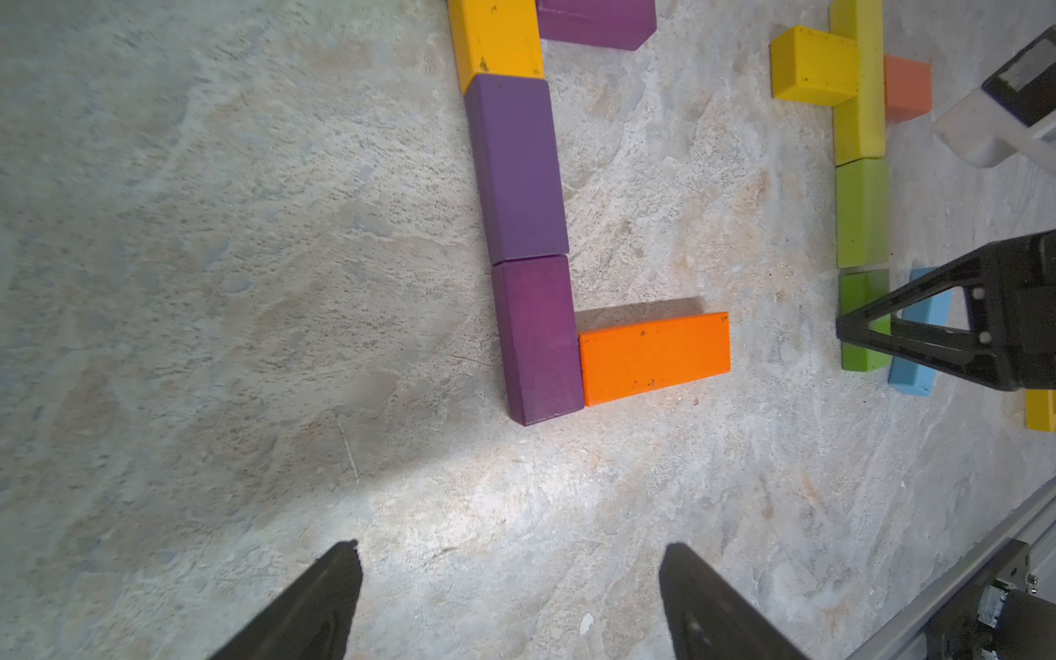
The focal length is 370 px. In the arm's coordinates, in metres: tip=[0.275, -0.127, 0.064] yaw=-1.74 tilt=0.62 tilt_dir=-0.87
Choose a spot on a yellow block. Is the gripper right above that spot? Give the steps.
Yellow block: pixel (493, 26)
Spot straight below the gripper: (458, 485)
Error right in the picture ≈ 0.007 m
Error up in the picture ≈ 0.151 m
Picture right, in the arm's axes = (cos(yaw), sin(yaw)) = (cos(-1.74), sin(-1.74)) = (-0.168, -0.986)
Picture up, in the arm's axes = (-sin(yaw), cos(yaw)) = (0.986, -0.168)
Move = error right × picture right + error up × picture up = 0.007 × (-0.168, -0.986) + 0.151 × (0.986, -0.168) = (0.148, -0.032) m
New position = tip + move = (0.275, -0.127) + (0.148, -0.032) = (0.423, -0.159) m
Length of the move = √(0.148² + (-0.032)²) = 0.151 m
Lined up (within 0.02 m)? 0.151 ≥ 0.02, so no
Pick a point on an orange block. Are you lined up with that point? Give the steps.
Orange block: pixel (636, 358)
Spot straight below the gripper: (458, 485)
Error right in the picture ≈ 0.074 m
Error up in the picture ≈ 0.044 m
Picture right, in the arm's axes = (cos(yaw), sin(yaw)) = (cos(-1.74), sin(-1.74)) = (-0.168, -0.986)
Picture up, in the arm's axes = (-sin(yaw), cos(yaw)) = (0.986, -0.168)
Move = error right × picture right + error up × picture up = 0.074 × (-0.168, -0.986) + 0.044 × (0.986, -0.168) = (0.031, -0.080) m
New position = tip + move = (0.275, -0.127) + (0.031, -0.080) = (0.306, -0.207) m
Length of the move = √(0.031² + (-0.080)²) = 0.086 m
Lined up (within 0.02 m)? 0.086 ≥ 0.02, so no
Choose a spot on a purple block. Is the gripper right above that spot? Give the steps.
Purple block: pixel (533, 285)
Spot straight below the gripper: (458, 485)
Error right in the picture ≈ 0.024 m
Error up in the picture ≈ 0.071 m
Picture right, in the arm's axes = (cos(yaw), sin(yaw)) = (cos(-1.74), sin(-1.74)) = (-0.168, -0.986)
Picture up, in the arm's axes = (-sin(yaw), cos(yaw)) = (0.986, -0.168)
Move = error right × picture right + error up × picture up = 0.024 × (-0.168, -0.986) + 0.071 × (0.986, -0.168) = (0.066, -0.036) m
New position = tip + move = (0.275, -0.127) + (0.066, -0.036) = (0.341, -0.163) m
Length of the move = √(0.066² + (-0.036)²) = 0.075 m
Lined up (within 0.02 m)? 0.075 ≥ 0.02, so no
